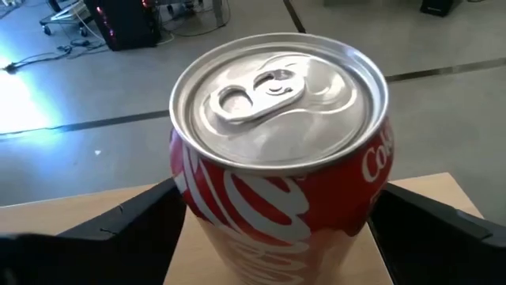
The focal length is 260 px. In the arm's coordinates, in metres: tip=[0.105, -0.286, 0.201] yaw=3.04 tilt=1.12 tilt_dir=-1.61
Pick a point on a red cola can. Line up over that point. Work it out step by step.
Red cola can: at (277, 159)
Going straight down, the gripper lands at: (282, 187)
Gap right in the picture ≈ 0.000 m
Gap up in the picture ≈ -0.016 m (measured in the arm's xy plane; from this camera angle, the point appears above the landing spot)
Picture right, in the arm's axes = (cos(yaw), sin(yaw)) = (cos(3.04), sin(3.04)) = (-0.995, 0.101)
Picture up, in the arm's axes = (-sin(yaw), cos(yaw)) = (-0.101, -0.995)
Move = gap right * picture right + gap up * picture up = 0.000 * (-0.995, 0.101) + (-0.016) * (-0.101, -0.995) = (0.002, 0.016) m
New position = tip + move = (0.105, -0.286) + (0.002, 0.016) = (0.107, -0.270) m
Length of the move = sqrt(0.002^2 + 0.016^2) = 0.016 m
Lined up before the move (within 0.02 m)? 0.016 < 0.02, so yes
